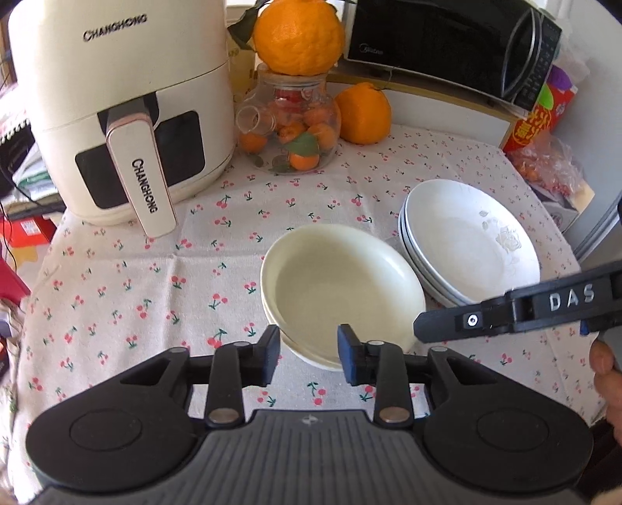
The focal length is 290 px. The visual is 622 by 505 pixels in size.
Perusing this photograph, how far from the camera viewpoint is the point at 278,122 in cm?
29.2

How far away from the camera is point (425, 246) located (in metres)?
0.283

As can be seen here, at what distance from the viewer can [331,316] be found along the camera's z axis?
0.196m

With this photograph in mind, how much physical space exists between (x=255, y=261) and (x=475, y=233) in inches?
9.91

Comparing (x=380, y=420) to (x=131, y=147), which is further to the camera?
(x=131, y=147)

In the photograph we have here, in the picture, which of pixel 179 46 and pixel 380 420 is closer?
pixel 380 420

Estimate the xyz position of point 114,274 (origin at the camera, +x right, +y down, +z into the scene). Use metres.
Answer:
(-0.192, 0.010, 0.240)

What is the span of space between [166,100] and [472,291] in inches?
13.60

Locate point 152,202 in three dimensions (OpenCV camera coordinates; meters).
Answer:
(-0.128, -0.050, 0.210)

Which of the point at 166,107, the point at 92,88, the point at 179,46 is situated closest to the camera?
the point at 92,88

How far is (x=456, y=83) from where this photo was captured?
0.395 meters

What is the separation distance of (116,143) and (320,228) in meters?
0.159

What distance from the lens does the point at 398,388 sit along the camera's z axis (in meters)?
0.069

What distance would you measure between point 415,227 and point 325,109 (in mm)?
180

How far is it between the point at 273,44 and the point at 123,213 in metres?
0.228

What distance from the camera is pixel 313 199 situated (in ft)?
1.055

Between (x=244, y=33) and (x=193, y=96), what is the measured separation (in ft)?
0.309

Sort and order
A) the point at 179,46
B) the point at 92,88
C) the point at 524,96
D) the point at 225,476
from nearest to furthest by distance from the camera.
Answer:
the point at 225,476, the point at 92,88, the point at 179,46, the point at 524,96

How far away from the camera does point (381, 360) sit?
90 mm

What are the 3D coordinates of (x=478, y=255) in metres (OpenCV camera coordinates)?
(0.194, -0.010, 0.290)

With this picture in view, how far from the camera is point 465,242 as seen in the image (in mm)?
299

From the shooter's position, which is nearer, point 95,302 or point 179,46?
point 179,46

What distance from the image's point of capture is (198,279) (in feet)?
0.813
